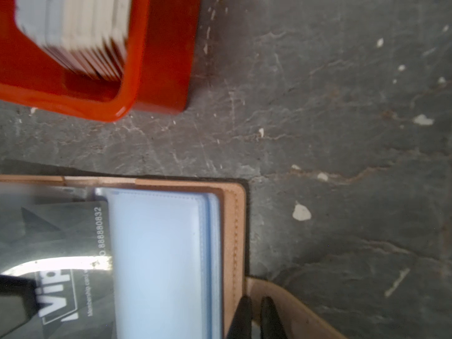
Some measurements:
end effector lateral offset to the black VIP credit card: left by 11 cm
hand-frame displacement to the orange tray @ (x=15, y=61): left by 11 cm / up by 9 cm / forward by 5 cm
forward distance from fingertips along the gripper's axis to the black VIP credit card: 2 cm
